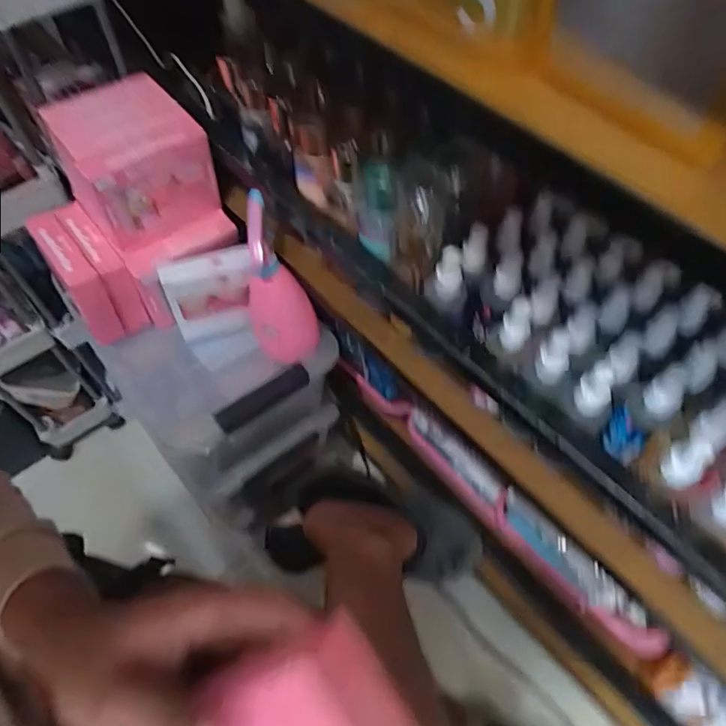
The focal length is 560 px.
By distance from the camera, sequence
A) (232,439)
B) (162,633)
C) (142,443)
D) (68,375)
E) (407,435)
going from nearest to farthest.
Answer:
1. (162,633)
2. (232,439)
3. (407,435)
4. (68,375)
5. (142,443)

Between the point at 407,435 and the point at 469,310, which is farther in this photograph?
the point at 407,435

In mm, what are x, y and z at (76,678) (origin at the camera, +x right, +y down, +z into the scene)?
(-121, 134, 238)

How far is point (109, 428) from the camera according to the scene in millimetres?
1237

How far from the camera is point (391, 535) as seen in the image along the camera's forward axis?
2.074 feet

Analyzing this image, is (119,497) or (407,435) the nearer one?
(407,435)

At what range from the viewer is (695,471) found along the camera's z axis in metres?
0.415

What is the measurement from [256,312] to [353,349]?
0.849 feet

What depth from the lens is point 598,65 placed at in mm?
297

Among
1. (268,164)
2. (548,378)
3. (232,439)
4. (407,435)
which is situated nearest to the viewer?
(548,378)

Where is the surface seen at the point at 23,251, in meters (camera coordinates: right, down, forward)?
(-0.660, -0.217, 1.095)

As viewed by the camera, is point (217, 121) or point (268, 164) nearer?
point (268, 164)

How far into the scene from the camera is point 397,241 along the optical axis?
1.823 feet

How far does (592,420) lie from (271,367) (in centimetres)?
41.6

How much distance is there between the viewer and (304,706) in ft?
0.677

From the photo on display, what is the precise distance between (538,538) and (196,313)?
0.511m

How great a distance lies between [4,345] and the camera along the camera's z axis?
0.944m

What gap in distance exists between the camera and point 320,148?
58.8 cm

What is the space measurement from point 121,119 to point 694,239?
67.8 cm

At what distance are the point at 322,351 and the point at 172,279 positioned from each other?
0.214 metres

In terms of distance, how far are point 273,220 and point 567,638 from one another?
0.651 metres

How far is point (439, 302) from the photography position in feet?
1.775

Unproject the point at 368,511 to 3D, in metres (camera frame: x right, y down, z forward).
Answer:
(0.007, 0.172, 0.654)
